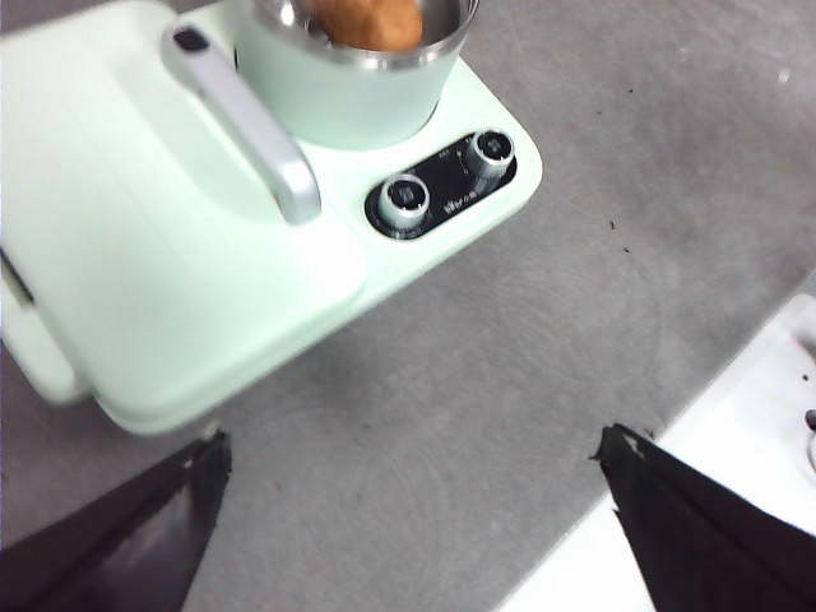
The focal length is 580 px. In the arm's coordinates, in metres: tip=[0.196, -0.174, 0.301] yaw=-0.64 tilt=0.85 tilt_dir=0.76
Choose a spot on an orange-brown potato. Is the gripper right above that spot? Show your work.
Orange-brown potato: pixel (364, 24)
Where the gripper would land: (335, 553)
Gap right in the image: about -0.010 m (as if seen from straight overhead; perspective puts the point's pixel right of the landing spot)
Gap up in the image: about 0.294 m
Image right, in the arm's axes = (cos(yaw), sin(yaw)) = (cos(-0.64), sin(-0.64)) = (0.802, -0.597)
Image up, in the arm's axes = (-sin(yaw), cos(yaw)) = (0.597, 0.802)
Move = gap right * image right + gap up * image up = -0.010 * (0.802, -0.597) + 0.294 * (0.597, 0.802) = (0.167, 0.242) m
Target = tip + move = (0.196, -0.174) + (0.167, 0.242) = (0.363, 0.068) m
Distance to move = sqrt(0.167^2 + 0.242^2) = 0.294 m
Lined up (within 0.02 m)? 0.294 >= 0.02, so no
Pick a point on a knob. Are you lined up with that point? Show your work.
Knob: pixel (403, 203)
Where the gripper would land: (335, 553)
Gap right in the image: about 0.026 m
Gap up in the image: about 0.209 m
Image right, in the arm's axes = (cos(yaw), sin(yaw)) = (cos(-0.64), sin(-0.64)) = (0.802, -0.597)
Image up, in the arm's axes = (-sin(yaw), cos(yaw)) = (0.597, 0.802)
Move = gap right * image right + gap up * image up = 0.026 * (0.802, -0.597) + 0.209 * (0.597, 0.802) = (0.146, 0.152) m
Target = tip + move = (0.196, -0.174) + (0.146, 0.152) = (0.342, -0.022) m
Distance to move = sqrt(0.146^2 + 0.152^2) = 0.211 m
Lined up (within 0.02 m)? 0.211 >= 0.02, so no
